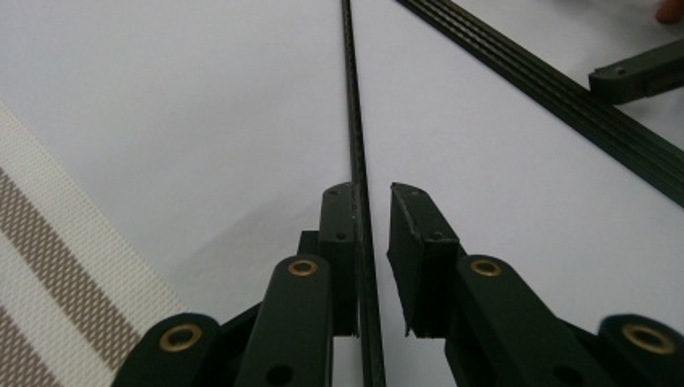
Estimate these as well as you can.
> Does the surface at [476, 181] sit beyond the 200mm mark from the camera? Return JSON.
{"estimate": false}
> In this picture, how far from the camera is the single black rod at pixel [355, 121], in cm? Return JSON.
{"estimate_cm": 15.1}
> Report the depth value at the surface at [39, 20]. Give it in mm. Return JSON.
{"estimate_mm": 155}
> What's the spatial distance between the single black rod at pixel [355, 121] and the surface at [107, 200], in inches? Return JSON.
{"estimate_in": 3.9}
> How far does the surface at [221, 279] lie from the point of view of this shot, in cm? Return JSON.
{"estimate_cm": 11.9}
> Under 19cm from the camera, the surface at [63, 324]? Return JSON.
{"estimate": true}
